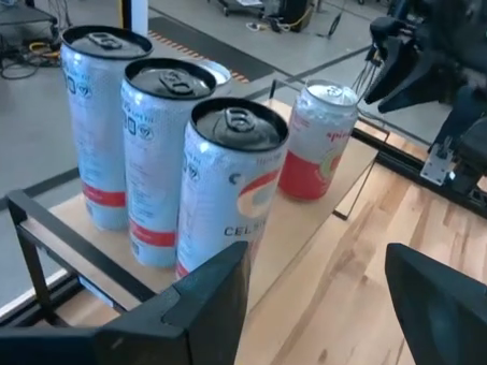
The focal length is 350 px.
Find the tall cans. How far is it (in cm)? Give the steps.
Location: (209, 184)
Edges: (181, 185), (274, 193)
Apparent span = √((274 - 181)² + (193 - 185)²) = 93 px
Actual span ≈ 5.3 cm
Depth = focal length · actual span / apparent span = 350 · 5.3 / 93 = 19.9 cm
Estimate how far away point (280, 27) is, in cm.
426.3
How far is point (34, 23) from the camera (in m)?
2.650
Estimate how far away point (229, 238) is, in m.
0.210
